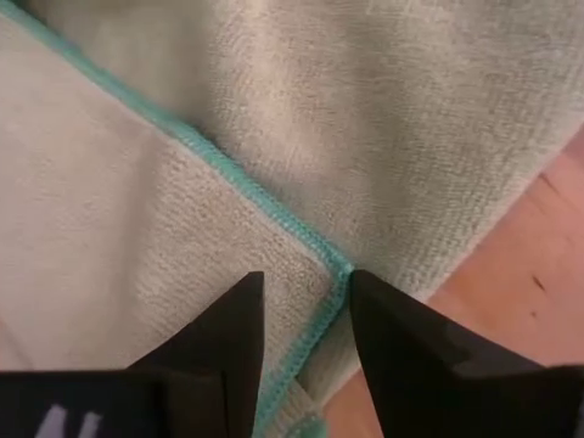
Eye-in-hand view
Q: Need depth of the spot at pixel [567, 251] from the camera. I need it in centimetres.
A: Around 11.2 cm
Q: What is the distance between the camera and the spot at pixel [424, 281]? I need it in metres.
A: Around 0.118 m
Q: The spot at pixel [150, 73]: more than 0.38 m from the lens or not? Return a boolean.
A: False
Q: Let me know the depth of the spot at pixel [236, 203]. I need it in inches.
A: Around 5.3 in
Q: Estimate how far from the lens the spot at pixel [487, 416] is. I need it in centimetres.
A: Around 5.0 cm
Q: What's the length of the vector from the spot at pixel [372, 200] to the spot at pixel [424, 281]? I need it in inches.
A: Around 1.1 in
